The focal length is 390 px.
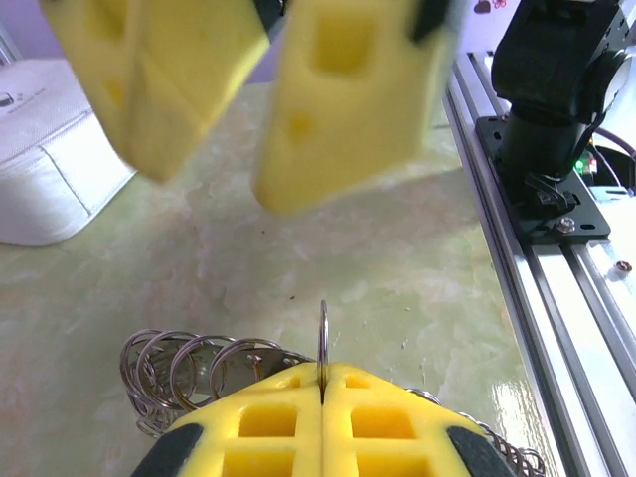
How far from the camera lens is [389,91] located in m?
0.061

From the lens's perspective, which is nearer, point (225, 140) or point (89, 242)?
point (89, 242)

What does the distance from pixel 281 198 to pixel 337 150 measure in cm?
1.3

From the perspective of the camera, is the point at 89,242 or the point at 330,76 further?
the point at 89,242

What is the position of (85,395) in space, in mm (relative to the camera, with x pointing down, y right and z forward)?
(109, -162, 270)

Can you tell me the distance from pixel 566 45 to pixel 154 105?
11.84 inches

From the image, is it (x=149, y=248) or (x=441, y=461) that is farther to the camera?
(x=149, y=248)

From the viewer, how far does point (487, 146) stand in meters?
0.416

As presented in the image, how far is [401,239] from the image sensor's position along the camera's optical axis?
342mm

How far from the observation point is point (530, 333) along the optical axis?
0.268m

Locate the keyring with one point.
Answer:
(323, 333)

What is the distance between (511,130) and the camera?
35.0 cm

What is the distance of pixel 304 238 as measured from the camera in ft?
1.172

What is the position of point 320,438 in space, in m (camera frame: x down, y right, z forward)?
(0.032, 0.000, 0.063)

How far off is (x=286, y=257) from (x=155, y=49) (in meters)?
0.274

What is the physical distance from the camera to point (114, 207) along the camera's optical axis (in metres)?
0.425

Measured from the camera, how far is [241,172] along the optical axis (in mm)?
446

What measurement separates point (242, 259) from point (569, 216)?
0.284m
